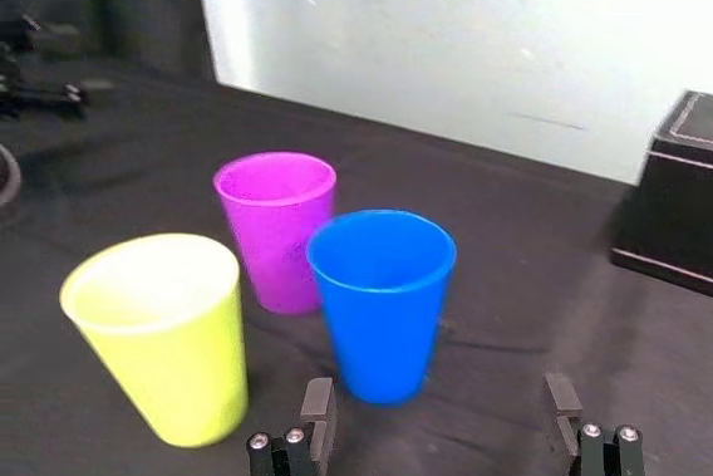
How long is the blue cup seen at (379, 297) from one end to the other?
About 92 millimetres

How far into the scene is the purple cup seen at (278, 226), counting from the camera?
About 253 millimetres

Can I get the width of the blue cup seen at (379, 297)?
About 55 millimetres

